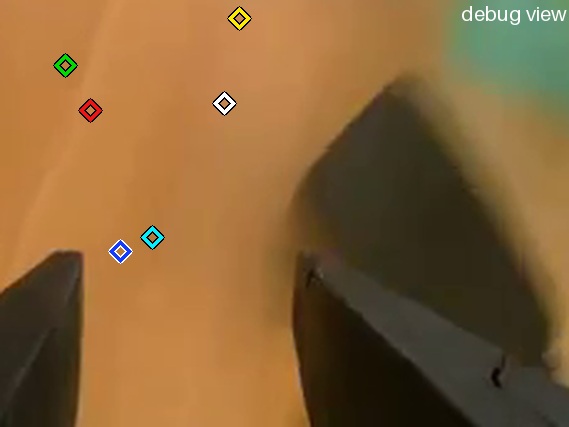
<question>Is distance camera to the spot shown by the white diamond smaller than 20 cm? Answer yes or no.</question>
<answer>No</answer>
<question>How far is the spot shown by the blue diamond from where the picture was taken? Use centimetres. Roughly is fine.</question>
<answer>~29 cm</answer>
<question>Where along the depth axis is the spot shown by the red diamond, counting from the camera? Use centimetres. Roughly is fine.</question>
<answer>~31 cm</answer>
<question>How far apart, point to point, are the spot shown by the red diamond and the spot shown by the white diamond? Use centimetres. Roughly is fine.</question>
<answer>~6 cm</answer>
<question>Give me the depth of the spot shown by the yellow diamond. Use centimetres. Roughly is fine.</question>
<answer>~35 cm</answer>
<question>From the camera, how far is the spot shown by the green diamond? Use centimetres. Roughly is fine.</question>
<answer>~31 cm</answer>
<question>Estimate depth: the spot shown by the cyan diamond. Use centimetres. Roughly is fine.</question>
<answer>~30 cm</answer>
